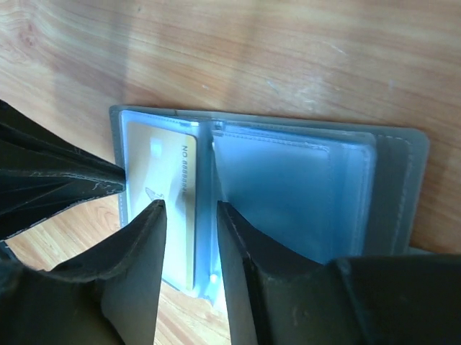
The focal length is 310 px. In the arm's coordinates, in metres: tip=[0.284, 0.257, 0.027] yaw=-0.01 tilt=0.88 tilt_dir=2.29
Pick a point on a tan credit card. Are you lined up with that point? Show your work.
Tan credit card: at (160, 159)
Going straight down, the gripper lands at: (187, 206)
Gap right in the image ≈ -0.018 m
Gap up in the image ≈ 0.021 m
Image right, in the arm's axes = (cos(yaw), sin(yaw)) = (cos(-0.01), sin(-0.01)) = (1.000, -0.010)
Image up, in the arm's axes = (-sin(yaw), cos(yaw)) = (0.010, 1.000)
Move = gap right × image right + gap up × image up = -0.018 × (1.000, -0.010) + 0.021 × (0.010, 1.000) = (-0.018, 0.021) m
Goal = tip + move = (0.284, 0.257) + (-0.018, 0.021) = (0.266, 0.278) m
Length of the move = √((-0.018)² + 0.021²) = 0.028 m
Lined up (within 0.02 m)? 0.028 ≥ 0.02, so no
